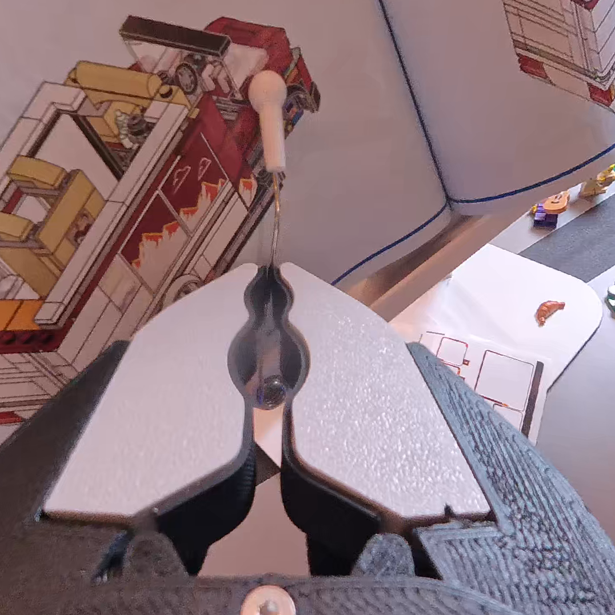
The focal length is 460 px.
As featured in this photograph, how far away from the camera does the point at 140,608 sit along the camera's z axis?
49 mm

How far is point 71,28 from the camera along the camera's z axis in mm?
105

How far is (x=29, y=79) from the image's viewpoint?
10.4cm

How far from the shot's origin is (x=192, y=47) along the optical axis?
11.6 cm

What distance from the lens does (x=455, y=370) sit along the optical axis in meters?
0.300

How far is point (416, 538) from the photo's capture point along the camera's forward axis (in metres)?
0.064

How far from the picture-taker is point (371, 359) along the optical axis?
0.305ft

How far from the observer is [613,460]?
0.261 metres
